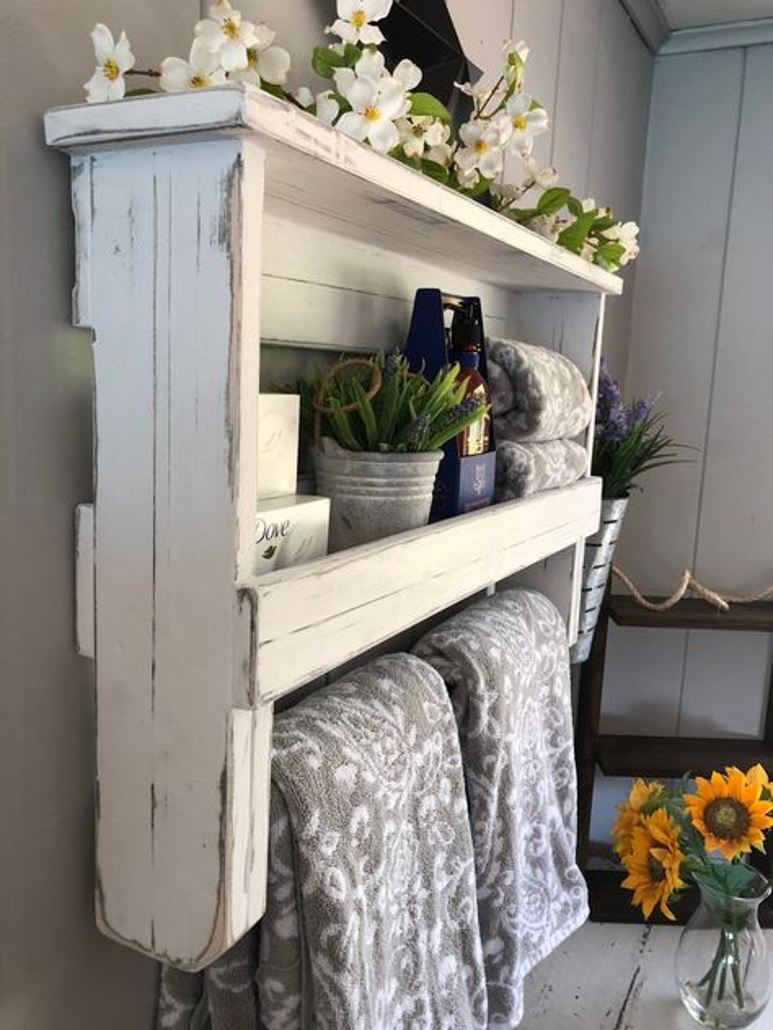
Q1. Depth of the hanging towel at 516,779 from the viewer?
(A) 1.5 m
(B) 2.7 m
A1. (A)

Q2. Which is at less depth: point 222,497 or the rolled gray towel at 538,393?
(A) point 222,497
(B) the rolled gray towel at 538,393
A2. (A)

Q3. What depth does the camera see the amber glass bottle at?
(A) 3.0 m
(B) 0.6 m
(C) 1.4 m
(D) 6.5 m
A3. (C)

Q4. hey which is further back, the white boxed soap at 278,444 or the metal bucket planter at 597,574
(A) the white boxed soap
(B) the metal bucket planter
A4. (B)

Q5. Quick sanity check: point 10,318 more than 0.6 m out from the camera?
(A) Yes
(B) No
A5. (A)

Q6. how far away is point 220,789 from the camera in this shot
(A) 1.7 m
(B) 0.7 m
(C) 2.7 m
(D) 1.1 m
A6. (D)

